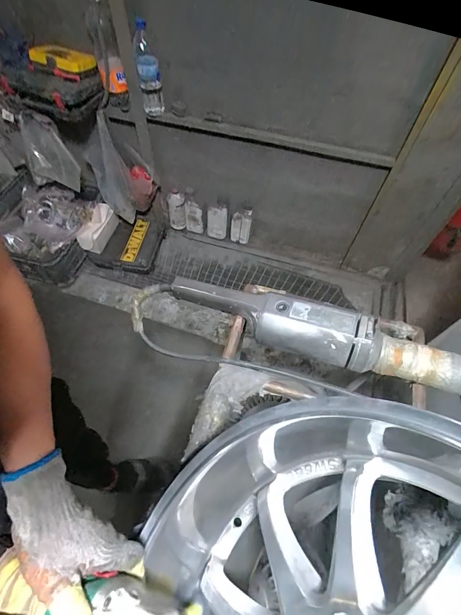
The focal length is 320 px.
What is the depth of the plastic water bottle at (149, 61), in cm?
105.6
